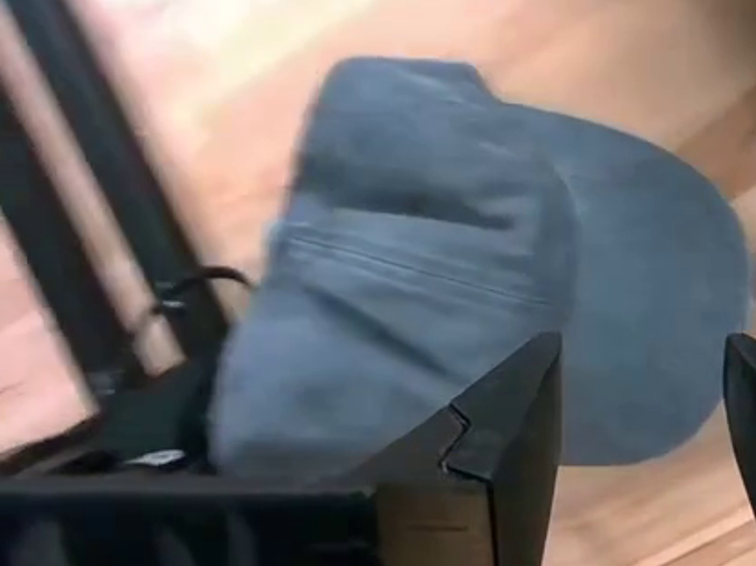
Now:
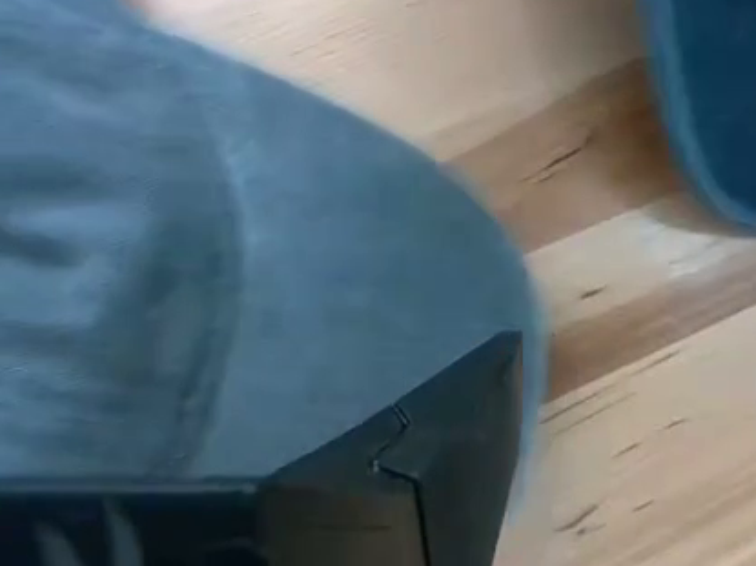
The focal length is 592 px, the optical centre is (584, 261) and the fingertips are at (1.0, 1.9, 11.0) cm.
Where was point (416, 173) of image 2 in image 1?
[661, 160]
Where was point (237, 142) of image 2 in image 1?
[560, 158]
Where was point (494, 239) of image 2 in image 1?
[710, 193]
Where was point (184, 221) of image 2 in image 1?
[551, 203]
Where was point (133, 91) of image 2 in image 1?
[502, 140]
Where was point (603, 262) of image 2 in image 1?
out of view
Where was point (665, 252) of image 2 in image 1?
out of view
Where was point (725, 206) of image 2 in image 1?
out of view
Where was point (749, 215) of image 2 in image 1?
out of view
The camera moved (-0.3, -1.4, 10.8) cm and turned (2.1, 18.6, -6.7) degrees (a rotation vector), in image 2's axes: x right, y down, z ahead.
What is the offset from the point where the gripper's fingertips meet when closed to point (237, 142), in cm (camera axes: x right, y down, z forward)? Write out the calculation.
Same point in image 1: (560, 158)
Lens distortion: small
Without the rotation = (560, 158) rotated by (-2.1, -18.6, 6.7) degrees = (371, 160)
Parallax in x = 371 - 237 = 134 px
Pixels from centre = 371 - 584 = -213 px
Depth = (focal length × move right - pixels from centre × move ahead) / parallax = (592 × (-0.3) - (-213) × 10.8) / 134 = (-177.6 - (-2300.4)) / 134 = 2122.8 / 134 = 15.8 cm
Right of the camera = (x - centre x) × depth / focal length = (237 - 584) × 15.8 / 592 = -9.3 cm
Down from the camera = (y - centre y) × depth / focal length = (142 - 261) × 15.8 / 592 = -3.2 cm
Offset = (right, down, depth) - fingertips = (-9.3, -3.2, 15.8) - (1.0, 1.9, 11.0) = (-10.3, -5.1, 4.8) cm
Between the fingers? no
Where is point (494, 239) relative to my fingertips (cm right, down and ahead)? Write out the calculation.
Same point in image 1: (710, 193)
Lens distortion: small
Without the rotation = (710, 193) rotated by (-2.1, -18.6, 6.7) degrees = (522, 220)
Parallax in x = 522 - 494 = 28 px
Pixels from centre = 522 - 584 = -62 px
Depth = (focal length × move right - pixels from centre × move ahead) / parallax = (592 × (-0.3) - (-62) × 10.8) / 28 = (-177.6 - (-669.6)) / 28 = 492 / 28 = 17.6 cm
Right of the camera = (x - centre x) × depth / focal length = (494 - 584) × 17.6 / 592 = -2.7 cm
Down from the camera = (y - centre y) × depth / focal length = (239 - 261) × 17.6 / 592 = -0.7 cm
Offset = (right, down, depth) - fingertips = (-2.7, -0.7, 17.6) - (1.0, 1.9, 11.0) = (-3.7, -2.6, 6.6) cm
Between the fingers? no
